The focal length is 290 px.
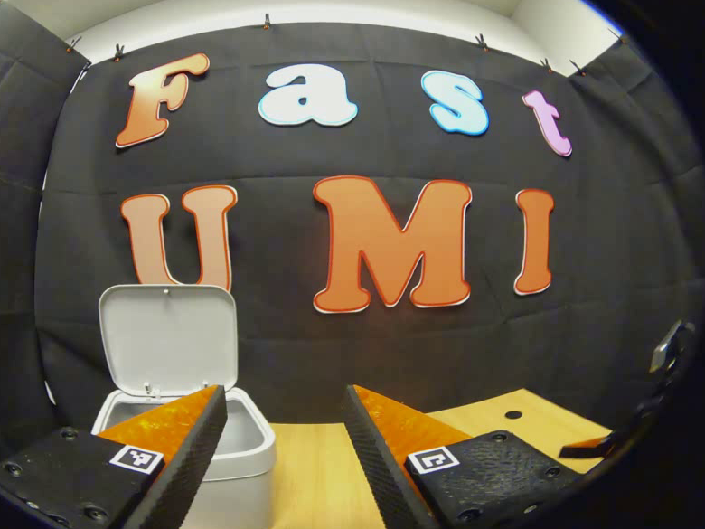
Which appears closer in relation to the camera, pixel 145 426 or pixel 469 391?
pixel 145 426

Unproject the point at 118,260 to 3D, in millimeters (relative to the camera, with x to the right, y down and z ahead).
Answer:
(-618, -1, 591)

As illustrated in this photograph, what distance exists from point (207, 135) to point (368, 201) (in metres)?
0.469

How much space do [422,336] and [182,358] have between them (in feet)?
1.765

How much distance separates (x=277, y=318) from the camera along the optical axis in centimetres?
65.0

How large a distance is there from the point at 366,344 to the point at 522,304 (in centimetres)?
45.8

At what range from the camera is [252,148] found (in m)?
0.633

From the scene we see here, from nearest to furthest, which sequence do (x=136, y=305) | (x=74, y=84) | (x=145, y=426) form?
(x=145, y=426)
(x=136, y=305)
(x=74, y=84)

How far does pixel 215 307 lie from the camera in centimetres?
39.8

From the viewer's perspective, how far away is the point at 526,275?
0.705 metres

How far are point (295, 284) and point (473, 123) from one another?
687 millimetres

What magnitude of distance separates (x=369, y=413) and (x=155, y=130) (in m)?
0.902

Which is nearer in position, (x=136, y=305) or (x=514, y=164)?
(x=136, y=305)

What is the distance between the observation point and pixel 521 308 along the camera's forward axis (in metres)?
0.711

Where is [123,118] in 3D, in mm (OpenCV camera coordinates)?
(-697, -537, 589)

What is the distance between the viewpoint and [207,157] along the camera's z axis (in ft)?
2.036

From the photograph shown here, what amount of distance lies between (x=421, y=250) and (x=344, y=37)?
2.537ft

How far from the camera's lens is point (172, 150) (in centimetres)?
61.1

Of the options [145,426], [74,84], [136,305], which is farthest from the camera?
[74,84]

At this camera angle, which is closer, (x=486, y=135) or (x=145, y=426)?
(x=145, y=426)

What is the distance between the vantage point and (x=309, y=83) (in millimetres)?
641

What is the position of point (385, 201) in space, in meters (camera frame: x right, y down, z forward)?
(0.080, -0.163, 0.654)

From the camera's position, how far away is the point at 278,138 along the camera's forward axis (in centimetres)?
63.9
